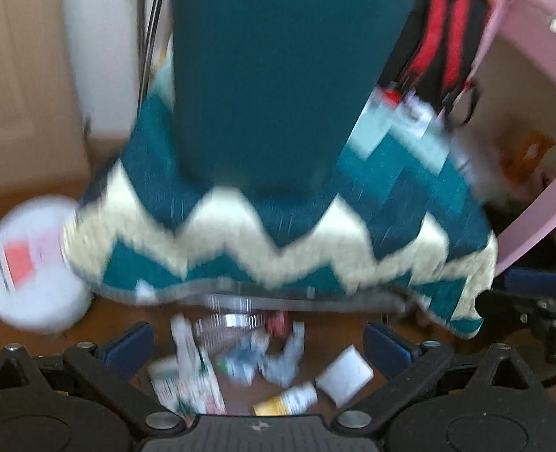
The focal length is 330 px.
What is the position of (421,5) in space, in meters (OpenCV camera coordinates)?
(0.299, -0.457, 0.513)

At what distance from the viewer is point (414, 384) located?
0.07 m

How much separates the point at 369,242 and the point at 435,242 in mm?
114

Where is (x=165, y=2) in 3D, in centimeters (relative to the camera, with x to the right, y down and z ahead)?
(-21.7, -45.7, 52.1)

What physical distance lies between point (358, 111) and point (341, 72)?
0.216ft

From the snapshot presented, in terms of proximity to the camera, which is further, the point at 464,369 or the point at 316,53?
the point at 316,53

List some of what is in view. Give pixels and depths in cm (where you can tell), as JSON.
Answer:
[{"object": "white paper square", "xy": [343, 374], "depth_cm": 66.6}, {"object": "small yellow-and-white bottle", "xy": [287, 400], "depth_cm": 56.7}, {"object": "white round tub", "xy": [36, 265], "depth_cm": 49.0}, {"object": "clear ribbed bottle", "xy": [221, 328]}, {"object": "printed carton", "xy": [193, 374], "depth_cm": 57.1}]

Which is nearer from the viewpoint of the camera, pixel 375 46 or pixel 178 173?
pixel 375 46

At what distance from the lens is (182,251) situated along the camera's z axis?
43.6cm

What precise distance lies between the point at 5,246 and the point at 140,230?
389 mm

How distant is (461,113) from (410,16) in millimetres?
269

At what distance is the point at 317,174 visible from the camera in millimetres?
391

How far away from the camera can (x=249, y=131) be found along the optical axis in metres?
0.32

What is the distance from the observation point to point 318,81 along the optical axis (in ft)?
0.89

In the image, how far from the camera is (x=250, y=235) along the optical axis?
1.326 ft

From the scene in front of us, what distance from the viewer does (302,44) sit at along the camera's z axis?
9.36 inches

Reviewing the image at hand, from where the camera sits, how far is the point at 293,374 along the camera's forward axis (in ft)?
2.10
